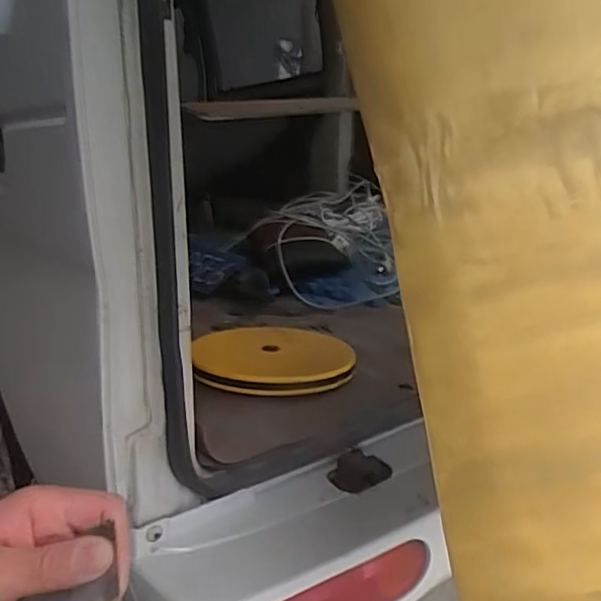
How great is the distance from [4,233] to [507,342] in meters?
0.750

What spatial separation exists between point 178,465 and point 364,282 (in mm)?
818

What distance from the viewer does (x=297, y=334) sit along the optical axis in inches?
40.69

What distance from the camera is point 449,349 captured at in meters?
0.223

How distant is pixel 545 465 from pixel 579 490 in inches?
0.55

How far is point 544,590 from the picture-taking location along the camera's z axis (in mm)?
214

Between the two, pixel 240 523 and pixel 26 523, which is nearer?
pixel 26 523

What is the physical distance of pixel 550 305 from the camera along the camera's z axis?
0.700ft

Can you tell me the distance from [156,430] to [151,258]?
0.586 feet

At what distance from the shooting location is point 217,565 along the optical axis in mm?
580

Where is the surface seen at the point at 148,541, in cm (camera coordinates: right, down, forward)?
(-15.5, 24.5, 58.8)

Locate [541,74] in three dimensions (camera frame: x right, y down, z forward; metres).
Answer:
(0.087, -0.082, 0.209)

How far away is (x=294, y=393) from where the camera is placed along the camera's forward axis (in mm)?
817

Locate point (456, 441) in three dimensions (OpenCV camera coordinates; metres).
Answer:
(0.061, 0.056, 0.227)

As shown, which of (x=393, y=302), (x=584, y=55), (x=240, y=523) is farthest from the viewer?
(x=393, y=302)

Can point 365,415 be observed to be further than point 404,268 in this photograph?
Yes

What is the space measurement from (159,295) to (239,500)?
272 millimetres

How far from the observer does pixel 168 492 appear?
23.83 inches

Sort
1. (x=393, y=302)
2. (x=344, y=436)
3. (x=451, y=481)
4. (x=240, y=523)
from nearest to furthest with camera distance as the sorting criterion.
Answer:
(x=451, y=481) → (x=240, y=523) → (x=344, y=436) → (x=393, y=302)

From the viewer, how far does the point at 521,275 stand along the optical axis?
216mm

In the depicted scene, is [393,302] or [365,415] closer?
[365,415]

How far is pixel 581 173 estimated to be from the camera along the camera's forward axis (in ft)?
0.705

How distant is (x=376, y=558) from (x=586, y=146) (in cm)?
54.6
